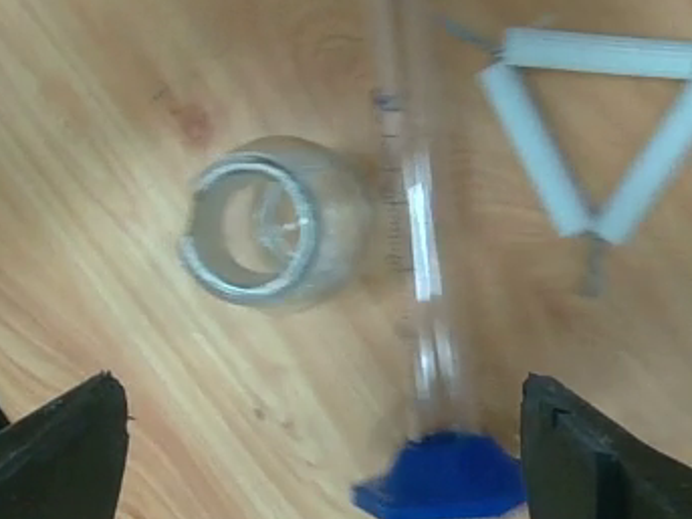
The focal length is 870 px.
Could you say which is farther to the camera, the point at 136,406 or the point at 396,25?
the point at 136,406

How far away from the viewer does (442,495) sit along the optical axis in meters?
0.23

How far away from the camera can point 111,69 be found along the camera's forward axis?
0.28 meters

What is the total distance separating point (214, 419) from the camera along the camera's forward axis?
28.7cm

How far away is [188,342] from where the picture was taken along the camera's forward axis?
0.29 meters

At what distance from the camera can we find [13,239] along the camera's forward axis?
0.964ft

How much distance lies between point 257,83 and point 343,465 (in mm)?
125

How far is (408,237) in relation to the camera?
0.27 metres

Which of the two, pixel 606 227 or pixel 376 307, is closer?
pixel 606 227

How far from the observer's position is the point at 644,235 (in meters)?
0.26

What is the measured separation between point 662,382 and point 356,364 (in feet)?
0.31

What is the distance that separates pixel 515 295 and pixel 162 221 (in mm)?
116

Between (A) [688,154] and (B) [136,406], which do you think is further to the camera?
(B) [136,406]

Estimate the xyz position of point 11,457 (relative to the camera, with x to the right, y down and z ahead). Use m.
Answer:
(-0.040, 0.024, 0.103)

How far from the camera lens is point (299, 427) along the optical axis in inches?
11.10

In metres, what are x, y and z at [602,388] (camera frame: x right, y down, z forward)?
(0.079, 0.040, 0.265)

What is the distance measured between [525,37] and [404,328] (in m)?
0.09
